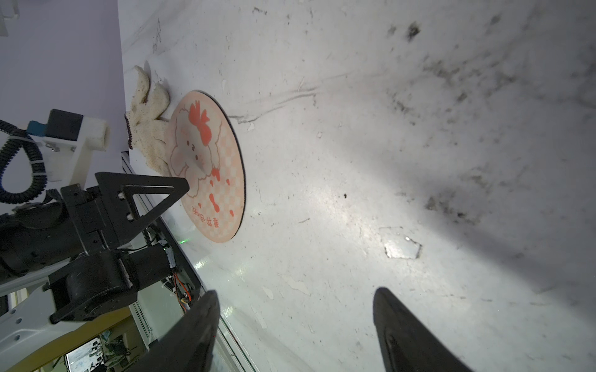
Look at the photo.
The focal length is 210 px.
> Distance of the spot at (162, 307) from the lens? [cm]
approx. 54.4 centimetres
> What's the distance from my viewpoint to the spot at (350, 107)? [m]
approx. 0.133 metres
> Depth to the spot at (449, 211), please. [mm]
approx. 109 millimetres
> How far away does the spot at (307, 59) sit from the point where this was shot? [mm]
approx. 146 millimetres
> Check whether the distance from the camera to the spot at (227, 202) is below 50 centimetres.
yes
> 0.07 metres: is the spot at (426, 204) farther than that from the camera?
yes
